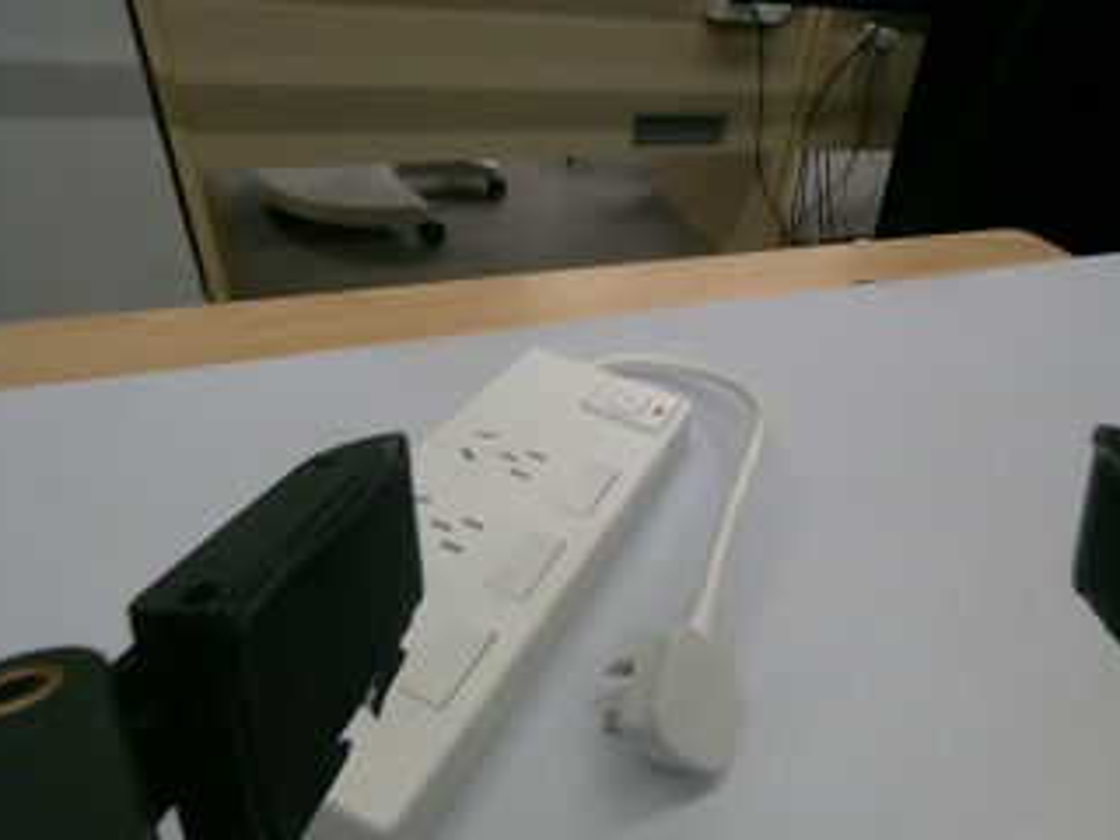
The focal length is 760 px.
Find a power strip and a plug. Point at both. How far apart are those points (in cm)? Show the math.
Power strip: at (544, 463), depth ~ 30.1 cm
Plug: at (677, 715), depth ~ 21.6 cm
Offset in the image plane ~ 8.4 cm
Depth offset = 30.1 - 21.6 = 8.5 cm
Distance = sqrt(offset in the image plane**2 + depth offset**2) = sqrt(8.4**2 + 8.5**2) = 12.0 cm
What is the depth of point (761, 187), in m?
1.800
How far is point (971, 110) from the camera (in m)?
1.413
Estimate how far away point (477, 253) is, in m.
1.840
